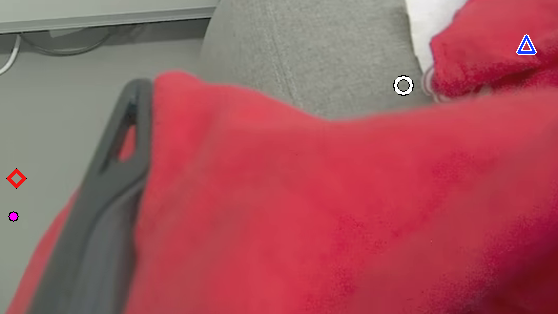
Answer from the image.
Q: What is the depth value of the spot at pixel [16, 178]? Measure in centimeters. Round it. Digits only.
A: 62
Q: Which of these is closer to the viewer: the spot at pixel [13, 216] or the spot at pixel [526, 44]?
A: spot at pixel [526, 44]
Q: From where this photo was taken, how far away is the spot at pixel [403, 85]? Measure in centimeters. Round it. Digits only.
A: 31
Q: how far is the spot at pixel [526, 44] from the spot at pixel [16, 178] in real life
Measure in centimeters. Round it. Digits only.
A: 59
